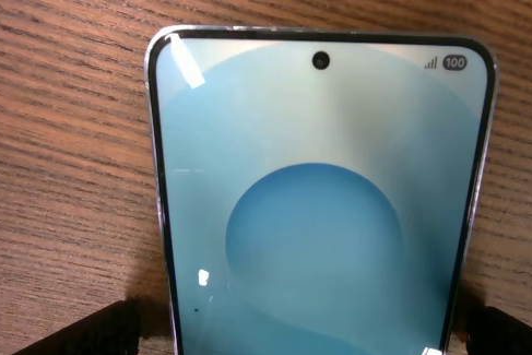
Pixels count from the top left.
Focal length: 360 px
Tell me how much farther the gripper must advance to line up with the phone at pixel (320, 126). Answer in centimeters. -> Still 0.5 centimeters.
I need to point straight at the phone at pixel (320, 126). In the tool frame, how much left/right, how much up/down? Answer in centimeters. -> Go 0.3 centimeters right and 5.2 centimeters up.
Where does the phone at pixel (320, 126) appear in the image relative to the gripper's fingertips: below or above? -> In the image, the phone at pixel (320, 126) is above the gripper's fingertips.
